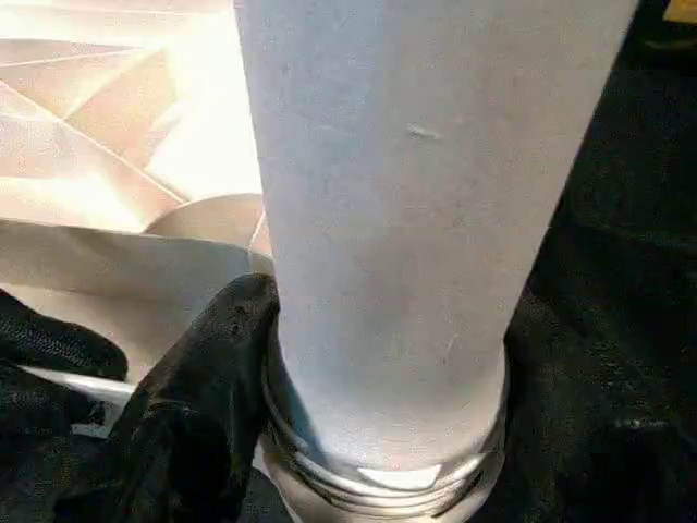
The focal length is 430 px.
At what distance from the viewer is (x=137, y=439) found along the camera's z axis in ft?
0.201

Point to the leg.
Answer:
(424, 219)
